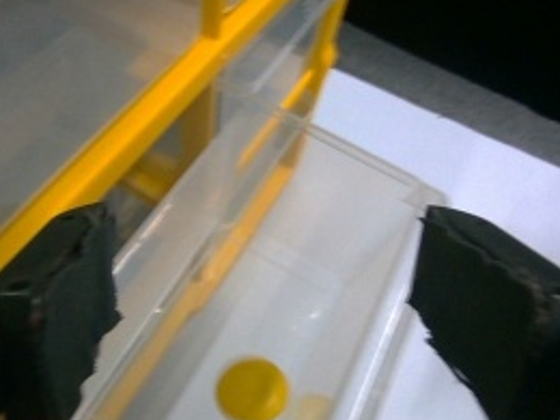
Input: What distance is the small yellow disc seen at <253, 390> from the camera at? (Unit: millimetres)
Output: 176
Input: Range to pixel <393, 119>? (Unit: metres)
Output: 0.462
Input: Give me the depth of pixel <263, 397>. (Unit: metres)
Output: 0.175
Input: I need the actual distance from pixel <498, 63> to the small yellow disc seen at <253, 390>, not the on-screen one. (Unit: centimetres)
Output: 144.4
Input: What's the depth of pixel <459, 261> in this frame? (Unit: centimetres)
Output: 8.8
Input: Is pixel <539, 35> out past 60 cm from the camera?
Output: yes
